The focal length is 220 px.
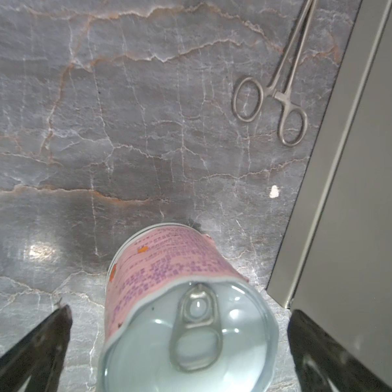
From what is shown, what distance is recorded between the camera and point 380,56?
5.65 inches

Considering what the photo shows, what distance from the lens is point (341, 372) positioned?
66mm

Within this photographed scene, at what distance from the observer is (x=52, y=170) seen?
11.0 centimetres

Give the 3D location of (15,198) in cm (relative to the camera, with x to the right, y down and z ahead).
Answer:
(-9.4, 0.1, 10.6)

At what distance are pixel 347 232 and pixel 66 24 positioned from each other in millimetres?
185

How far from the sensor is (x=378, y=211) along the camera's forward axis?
126mm

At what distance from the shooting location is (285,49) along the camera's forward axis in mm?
147

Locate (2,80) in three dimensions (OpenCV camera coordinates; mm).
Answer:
(-93, -52, 96)

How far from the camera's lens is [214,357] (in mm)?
87

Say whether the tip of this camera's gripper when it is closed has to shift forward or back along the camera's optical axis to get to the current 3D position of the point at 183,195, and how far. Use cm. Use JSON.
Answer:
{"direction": "forward", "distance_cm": 4.4}

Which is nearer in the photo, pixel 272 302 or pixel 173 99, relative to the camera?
pixel 173 99

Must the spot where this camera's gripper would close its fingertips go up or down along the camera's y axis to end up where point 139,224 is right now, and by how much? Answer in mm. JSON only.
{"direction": "up", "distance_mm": 34}

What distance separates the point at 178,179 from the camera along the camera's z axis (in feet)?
0.443

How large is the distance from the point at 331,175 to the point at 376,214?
0.034 meters

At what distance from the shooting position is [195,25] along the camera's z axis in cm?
12.4

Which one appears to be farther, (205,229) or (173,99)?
(205,229)

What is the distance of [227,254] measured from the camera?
0.512 ft

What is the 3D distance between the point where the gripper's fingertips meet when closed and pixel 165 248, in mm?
29

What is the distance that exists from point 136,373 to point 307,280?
0.117 m

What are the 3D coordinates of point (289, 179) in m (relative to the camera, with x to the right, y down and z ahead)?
(0.067, -0.011, 0.164)

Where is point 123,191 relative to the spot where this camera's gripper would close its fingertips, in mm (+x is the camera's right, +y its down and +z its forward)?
(-33, -52, 30)

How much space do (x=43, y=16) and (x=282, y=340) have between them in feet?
0.829

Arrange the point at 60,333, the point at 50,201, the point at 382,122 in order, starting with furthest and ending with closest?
the point at 382,122
the point at 50,201
the point at 60,333

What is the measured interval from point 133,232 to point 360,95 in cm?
16.4

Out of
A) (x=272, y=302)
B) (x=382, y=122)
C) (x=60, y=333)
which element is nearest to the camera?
(x=60, y=333)

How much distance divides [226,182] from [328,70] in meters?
0.104

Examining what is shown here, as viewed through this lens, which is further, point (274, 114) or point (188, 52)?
point (274, 114)
